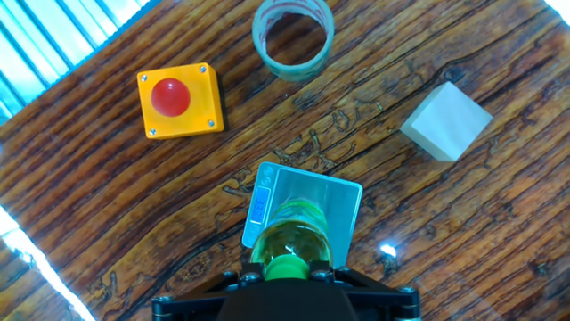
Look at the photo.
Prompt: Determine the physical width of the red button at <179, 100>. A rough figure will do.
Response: approximately 4 cm

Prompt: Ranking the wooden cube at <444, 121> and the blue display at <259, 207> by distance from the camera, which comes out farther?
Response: the blue display

